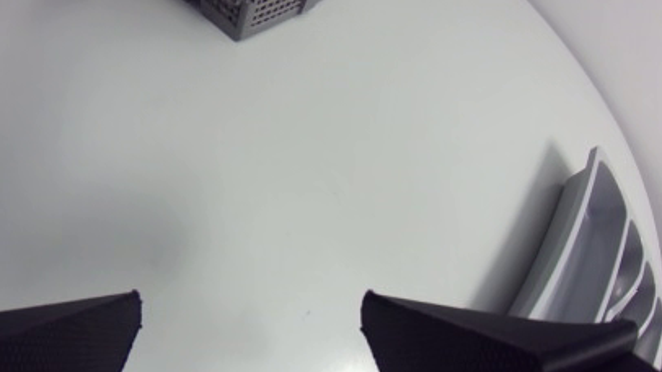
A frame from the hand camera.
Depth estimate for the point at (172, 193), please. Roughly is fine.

Roughly 8 in

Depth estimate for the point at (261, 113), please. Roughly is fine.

Roughly 10 in

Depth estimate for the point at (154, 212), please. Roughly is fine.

Roughly 8 in

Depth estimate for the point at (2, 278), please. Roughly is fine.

Roughly 6 in

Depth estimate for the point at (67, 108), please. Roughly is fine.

Roughly 8 in

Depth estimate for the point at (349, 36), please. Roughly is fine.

Roughly 12 in

